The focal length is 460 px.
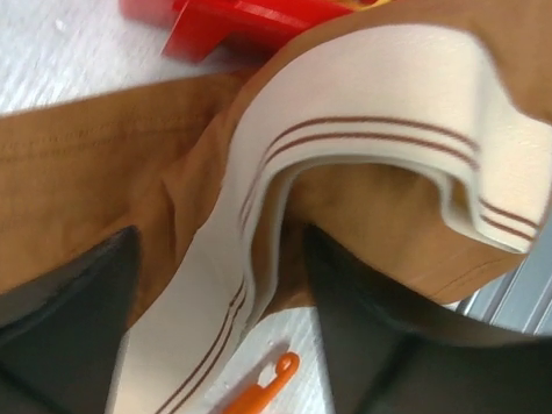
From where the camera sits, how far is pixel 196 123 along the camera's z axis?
0.563 feet

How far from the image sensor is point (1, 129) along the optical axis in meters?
0.153

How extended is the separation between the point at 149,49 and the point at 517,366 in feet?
0.533

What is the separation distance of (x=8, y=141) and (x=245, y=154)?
101 mm

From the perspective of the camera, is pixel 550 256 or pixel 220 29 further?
pixel 550 256

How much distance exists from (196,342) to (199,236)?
0.042m

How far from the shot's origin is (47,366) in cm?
7.7

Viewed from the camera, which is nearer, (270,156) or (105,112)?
(270,156)

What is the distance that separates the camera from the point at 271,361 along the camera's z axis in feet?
0.672

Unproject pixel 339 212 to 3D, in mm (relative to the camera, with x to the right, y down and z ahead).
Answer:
(18, 1, 130)

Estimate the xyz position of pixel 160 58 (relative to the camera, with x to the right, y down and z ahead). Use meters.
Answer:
(-0.045, -0.057, 0.172)

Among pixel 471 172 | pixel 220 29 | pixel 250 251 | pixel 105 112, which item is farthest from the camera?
pixel 105 112

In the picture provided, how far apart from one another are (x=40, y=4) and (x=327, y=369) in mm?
155

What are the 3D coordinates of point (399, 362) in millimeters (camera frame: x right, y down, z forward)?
(17, 21, 66)

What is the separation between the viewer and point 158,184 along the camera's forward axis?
0.168m

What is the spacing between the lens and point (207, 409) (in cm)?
19.9

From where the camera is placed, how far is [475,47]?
96 mm

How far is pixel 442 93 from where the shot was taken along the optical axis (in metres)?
0.088

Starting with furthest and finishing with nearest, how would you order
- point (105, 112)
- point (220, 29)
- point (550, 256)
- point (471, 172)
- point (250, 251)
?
point (550, 256) > point (105, 112) > point (220, 29) > point (250, 251) > point (471, 172)

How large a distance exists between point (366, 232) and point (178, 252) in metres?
0.063

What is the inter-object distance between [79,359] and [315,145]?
6.5 centimetres

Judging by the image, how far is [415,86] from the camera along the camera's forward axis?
8.7 centimetres
